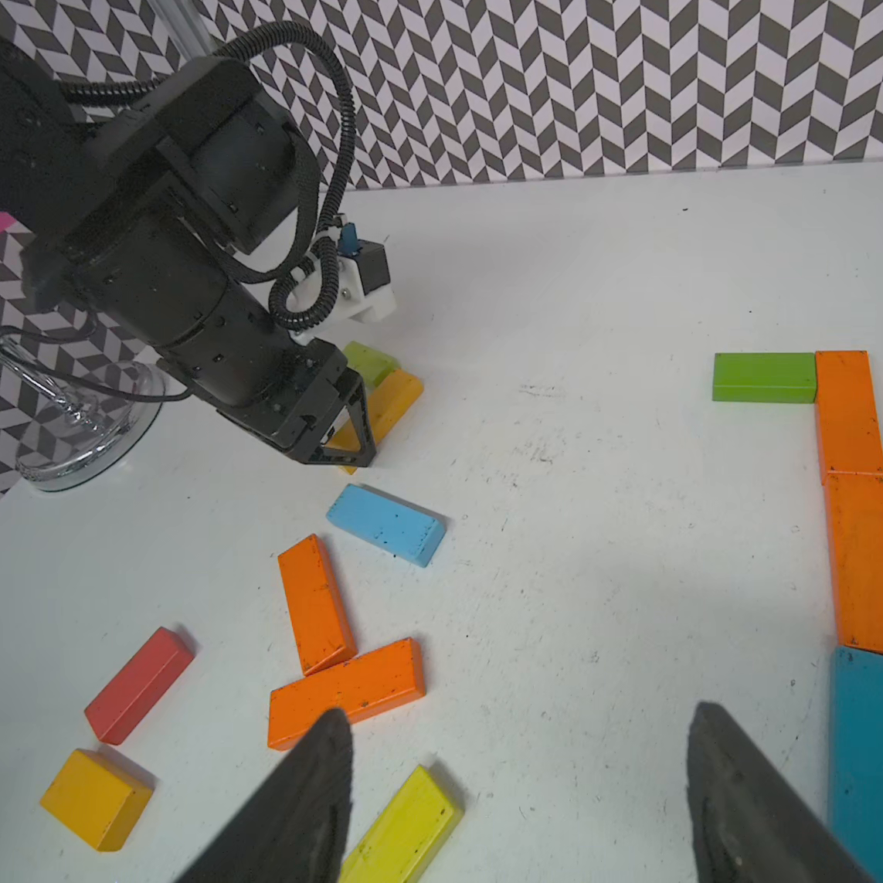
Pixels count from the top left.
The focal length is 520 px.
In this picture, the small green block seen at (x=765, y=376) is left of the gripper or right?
Right.

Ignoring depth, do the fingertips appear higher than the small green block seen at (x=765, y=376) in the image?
No.

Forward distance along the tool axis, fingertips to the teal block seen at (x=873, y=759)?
7.1 centimeters.

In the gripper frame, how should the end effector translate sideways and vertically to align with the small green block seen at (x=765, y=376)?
Right: 16.9 centimeters; down: 2.6 centimeters.

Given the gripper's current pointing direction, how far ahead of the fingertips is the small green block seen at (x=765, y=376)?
24.7 centimeters.

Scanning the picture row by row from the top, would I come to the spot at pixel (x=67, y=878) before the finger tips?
No.

